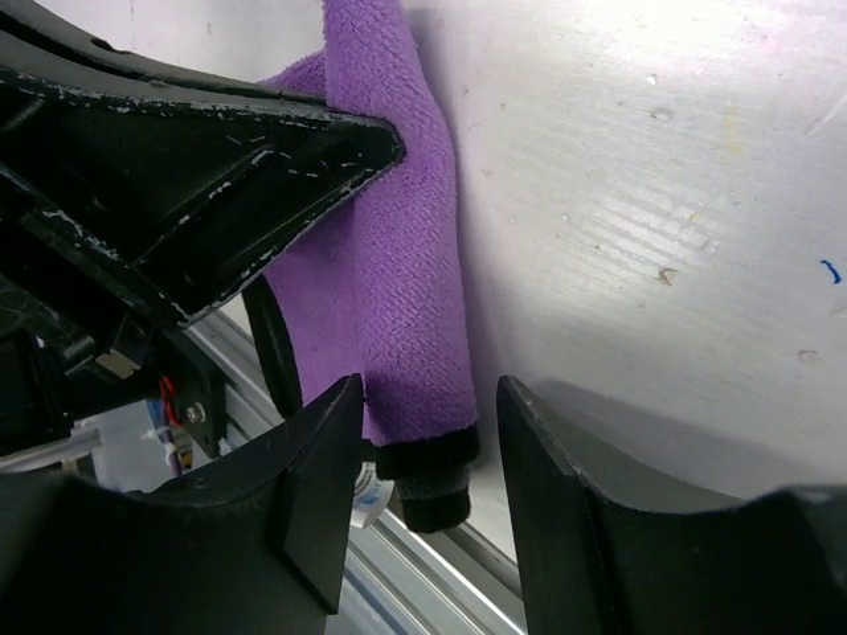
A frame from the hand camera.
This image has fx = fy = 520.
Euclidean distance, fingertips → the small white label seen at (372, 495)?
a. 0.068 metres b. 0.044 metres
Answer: a.
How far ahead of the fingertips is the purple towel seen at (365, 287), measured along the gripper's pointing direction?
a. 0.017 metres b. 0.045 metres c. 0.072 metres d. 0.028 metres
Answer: d.
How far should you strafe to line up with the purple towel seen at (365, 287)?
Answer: 0.019 metres to the left
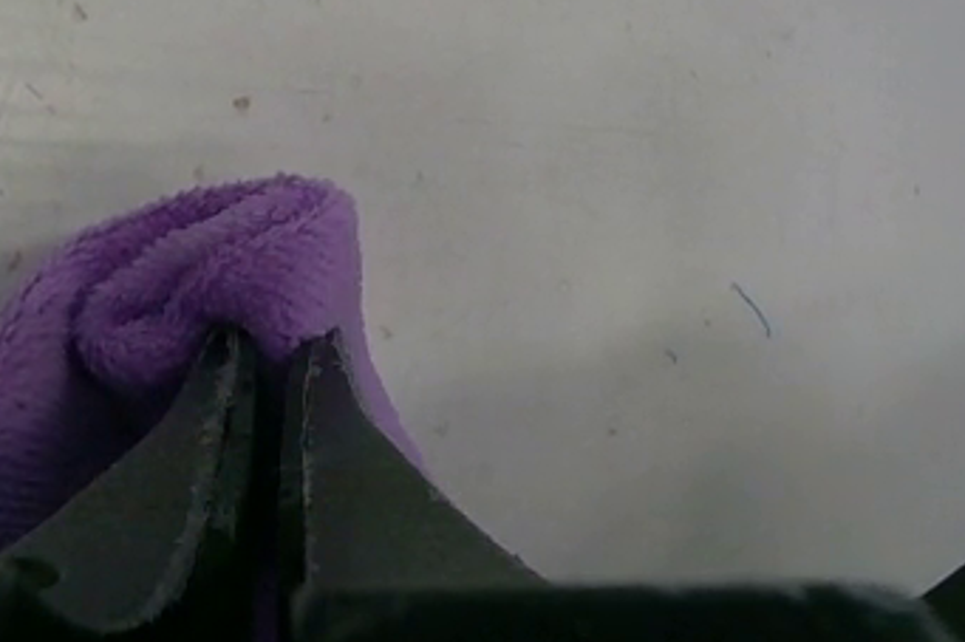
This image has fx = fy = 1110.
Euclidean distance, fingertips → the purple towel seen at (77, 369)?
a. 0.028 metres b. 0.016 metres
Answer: a.
